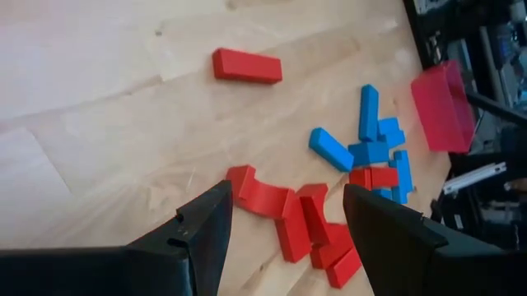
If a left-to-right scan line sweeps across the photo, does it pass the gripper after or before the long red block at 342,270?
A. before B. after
A. before
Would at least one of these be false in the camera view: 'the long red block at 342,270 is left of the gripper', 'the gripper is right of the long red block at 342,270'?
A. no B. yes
B. yes
